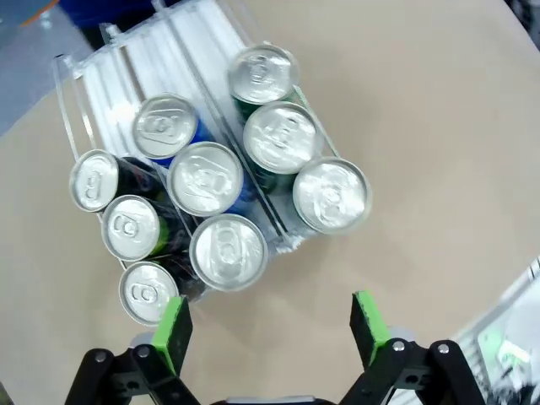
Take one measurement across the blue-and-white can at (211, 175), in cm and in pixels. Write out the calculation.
Actual span ≈ 5.1 cm
Edge pixels: (211, 142), (211, 215)
Span in the image = 215 - 142 = 73 px
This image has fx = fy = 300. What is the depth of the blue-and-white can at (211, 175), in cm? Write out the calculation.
Distance from the camera = focal length · actual span / span in the image = 300 · 5.1 / 73 = 21.0 cm
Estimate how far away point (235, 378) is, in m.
0.330
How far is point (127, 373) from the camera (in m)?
0.087
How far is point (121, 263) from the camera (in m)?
0.334
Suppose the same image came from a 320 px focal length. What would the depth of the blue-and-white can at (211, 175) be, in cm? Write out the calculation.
Distance from the camera = focal length · actual span / span in the image = 320 · 5.1 / 73 = 22.4 cm
